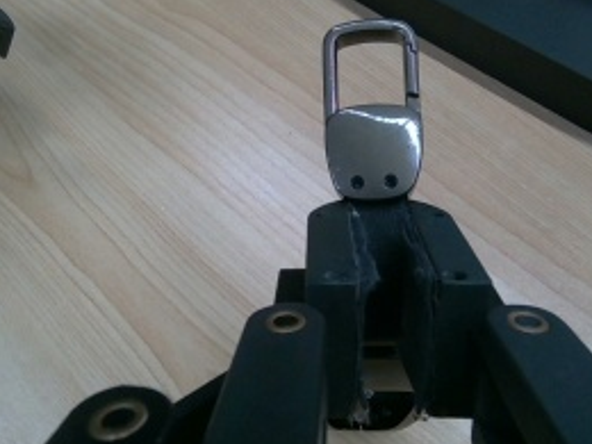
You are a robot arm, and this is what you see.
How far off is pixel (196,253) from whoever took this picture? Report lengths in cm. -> 22.7 cm
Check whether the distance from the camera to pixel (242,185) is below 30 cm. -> yep
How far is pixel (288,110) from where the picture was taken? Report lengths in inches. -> 10.2 in
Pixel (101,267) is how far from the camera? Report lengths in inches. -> 9.0 in
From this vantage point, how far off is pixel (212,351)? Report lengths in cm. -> 20.7 cm
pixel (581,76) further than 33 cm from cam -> nope
